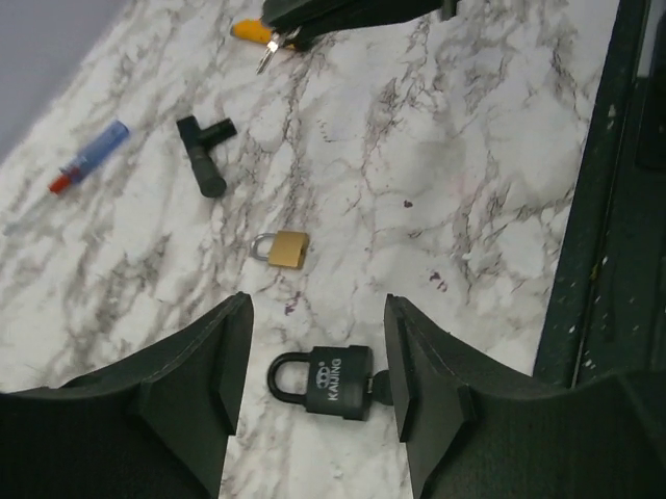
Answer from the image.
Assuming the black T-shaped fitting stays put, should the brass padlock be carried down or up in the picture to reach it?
Up.
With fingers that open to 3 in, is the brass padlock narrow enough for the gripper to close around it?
Yes.
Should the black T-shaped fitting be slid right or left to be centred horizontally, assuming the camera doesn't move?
Right.
